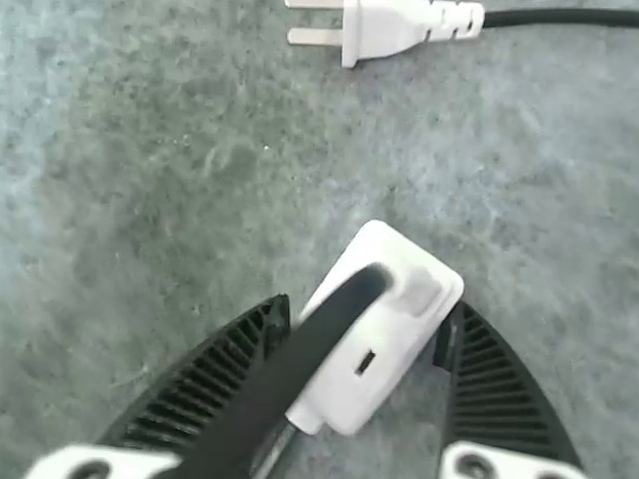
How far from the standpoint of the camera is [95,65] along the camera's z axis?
170mm

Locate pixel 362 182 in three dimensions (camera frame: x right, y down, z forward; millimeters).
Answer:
(14, -19, 155)

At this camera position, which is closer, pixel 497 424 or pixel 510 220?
pixel 497 424

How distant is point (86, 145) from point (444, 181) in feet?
0.414

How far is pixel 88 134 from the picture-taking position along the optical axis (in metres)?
0.167

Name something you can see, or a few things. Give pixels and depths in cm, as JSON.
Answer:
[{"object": "held socket", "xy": [398, 274], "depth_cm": 13.3}]

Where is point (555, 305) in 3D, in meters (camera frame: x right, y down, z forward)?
(0.074, 0.021, 0.147)

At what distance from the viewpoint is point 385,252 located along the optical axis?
0.445 ft

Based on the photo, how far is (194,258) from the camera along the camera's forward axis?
0.160m

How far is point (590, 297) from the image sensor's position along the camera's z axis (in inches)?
5.74

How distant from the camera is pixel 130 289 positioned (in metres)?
0.161

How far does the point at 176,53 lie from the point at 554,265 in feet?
0.479

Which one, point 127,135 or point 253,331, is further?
point 127,135

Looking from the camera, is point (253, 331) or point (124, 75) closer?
point (253, 331)

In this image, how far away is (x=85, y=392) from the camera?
16.1 cm

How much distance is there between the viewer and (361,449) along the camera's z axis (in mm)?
152

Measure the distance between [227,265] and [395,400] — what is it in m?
0.071

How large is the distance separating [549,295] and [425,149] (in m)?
0.061
